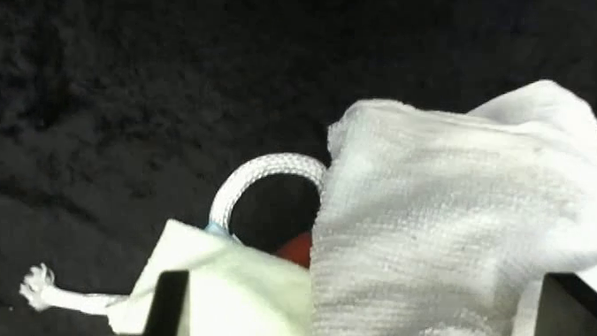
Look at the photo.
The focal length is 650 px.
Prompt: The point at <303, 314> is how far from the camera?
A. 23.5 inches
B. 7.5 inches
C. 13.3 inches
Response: C

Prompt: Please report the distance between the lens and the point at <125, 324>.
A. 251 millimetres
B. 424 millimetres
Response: B

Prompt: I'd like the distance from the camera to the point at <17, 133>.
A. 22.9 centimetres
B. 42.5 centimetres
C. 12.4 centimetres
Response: B

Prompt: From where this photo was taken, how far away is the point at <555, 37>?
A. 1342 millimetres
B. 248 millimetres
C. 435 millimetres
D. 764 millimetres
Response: C

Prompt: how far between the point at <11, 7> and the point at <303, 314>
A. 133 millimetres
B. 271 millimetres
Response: B

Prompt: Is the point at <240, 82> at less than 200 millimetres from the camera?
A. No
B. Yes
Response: A

